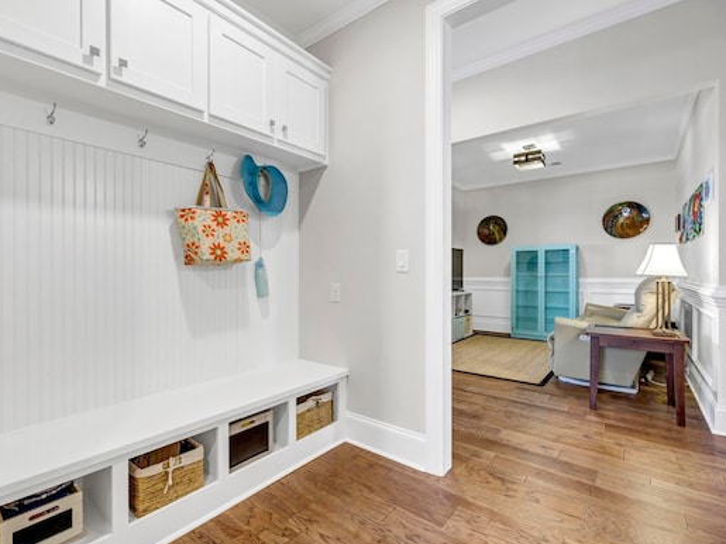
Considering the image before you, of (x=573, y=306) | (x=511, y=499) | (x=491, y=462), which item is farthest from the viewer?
(x=573, y=306)

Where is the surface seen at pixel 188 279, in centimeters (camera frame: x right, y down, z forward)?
(-95, 4, 199)

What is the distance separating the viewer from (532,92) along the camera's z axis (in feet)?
9.79

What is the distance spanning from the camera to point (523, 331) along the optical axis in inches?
247

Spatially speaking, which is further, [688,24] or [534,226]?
[534,226]

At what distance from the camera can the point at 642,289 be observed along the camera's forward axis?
392 centimetres

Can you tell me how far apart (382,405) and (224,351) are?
3.20 feet

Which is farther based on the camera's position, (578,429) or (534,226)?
(534,226)

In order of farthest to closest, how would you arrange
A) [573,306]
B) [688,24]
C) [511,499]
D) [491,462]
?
1. [573,306]
2. [688,24]
3. [491,462]
4. [511,499]

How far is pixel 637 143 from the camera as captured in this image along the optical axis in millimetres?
4928

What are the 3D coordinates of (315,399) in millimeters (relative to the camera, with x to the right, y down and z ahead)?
(-288, 759, 2205)

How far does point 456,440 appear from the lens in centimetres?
239

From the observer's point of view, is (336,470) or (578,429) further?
(578,429)

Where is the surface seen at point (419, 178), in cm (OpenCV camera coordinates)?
(30, -50, 204)

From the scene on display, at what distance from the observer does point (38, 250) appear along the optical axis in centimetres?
149

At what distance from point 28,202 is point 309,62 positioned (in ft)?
5.41

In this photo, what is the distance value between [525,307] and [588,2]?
4660 mm

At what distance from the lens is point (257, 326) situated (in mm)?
2342

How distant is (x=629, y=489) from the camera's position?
1869 millimetres

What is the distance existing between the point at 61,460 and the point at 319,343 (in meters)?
1.48

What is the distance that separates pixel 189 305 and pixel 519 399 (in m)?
2.70

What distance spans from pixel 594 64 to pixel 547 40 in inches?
15.0

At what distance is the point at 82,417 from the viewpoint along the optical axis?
1.56m
